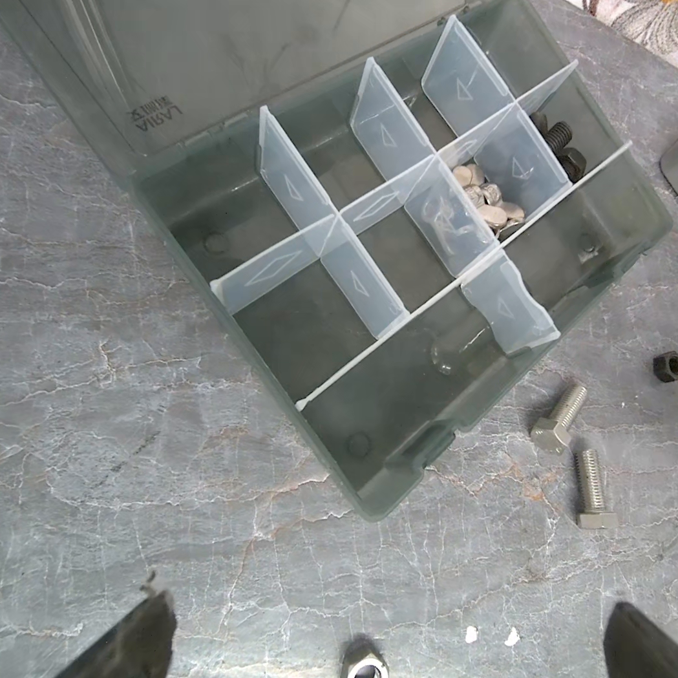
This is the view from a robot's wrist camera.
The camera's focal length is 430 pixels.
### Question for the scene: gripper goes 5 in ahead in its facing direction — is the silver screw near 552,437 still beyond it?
Yes

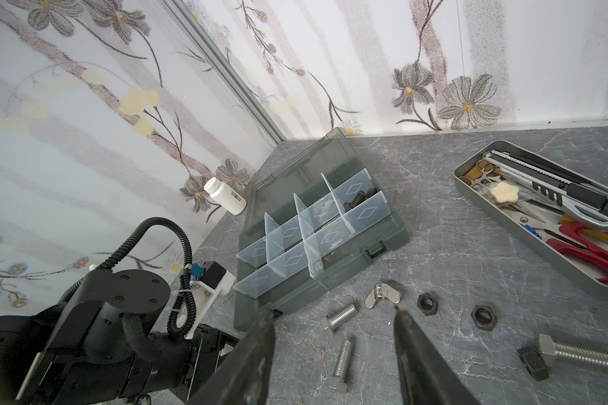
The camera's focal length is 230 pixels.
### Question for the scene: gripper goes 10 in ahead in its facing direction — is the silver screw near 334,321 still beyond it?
No

